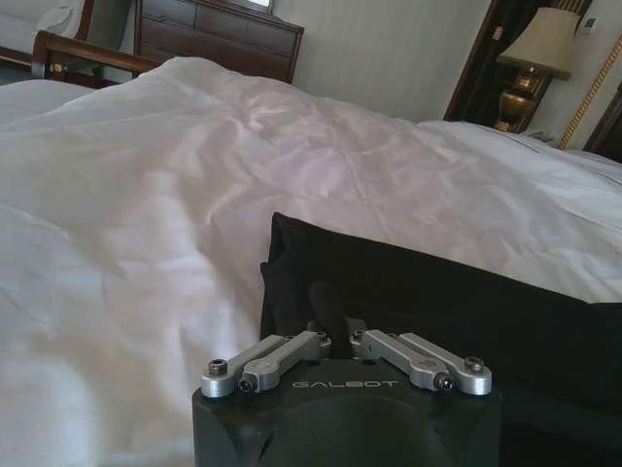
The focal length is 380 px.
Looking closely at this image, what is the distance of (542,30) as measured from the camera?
2.163 meters

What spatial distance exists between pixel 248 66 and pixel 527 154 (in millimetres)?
2234

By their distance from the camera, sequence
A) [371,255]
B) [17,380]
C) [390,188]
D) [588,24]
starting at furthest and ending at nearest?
[588,24] → [390,188] → [371,255] → [17,380]

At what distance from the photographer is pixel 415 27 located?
328.1 cm

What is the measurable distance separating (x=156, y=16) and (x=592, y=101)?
2.788 metres

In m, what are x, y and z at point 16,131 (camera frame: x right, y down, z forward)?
(-0.311, -0.113, 0.399)

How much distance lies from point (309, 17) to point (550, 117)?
6.565ft

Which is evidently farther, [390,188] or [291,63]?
[291,63]

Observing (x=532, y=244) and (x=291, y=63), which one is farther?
(x=291, y=63)

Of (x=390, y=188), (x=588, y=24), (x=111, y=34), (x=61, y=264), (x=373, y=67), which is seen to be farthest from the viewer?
(x=373, y=67)

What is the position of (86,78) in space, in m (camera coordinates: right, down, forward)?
(-1.764, -1.258, 2.973)

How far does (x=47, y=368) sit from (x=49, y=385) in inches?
0.46

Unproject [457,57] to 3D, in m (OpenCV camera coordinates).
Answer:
(1.307, -1.637, 3.441)

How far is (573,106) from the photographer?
2.261 meters

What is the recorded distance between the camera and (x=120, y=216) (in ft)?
1.146

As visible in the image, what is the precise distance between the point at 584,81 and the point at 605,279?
2232 mm

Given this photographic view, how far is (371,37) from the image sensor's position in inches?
129.08

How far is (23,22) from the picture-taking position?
2.515m

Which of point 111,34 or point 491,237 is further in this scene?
point 111,34

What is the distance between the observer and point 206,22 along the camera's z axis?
2659 millimetres

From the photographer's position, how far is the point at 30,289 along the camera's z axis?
0.794 feet

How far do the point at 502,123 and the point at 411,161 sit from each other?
199.0 cm

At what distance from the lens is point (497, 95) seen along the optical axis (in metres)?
3.401
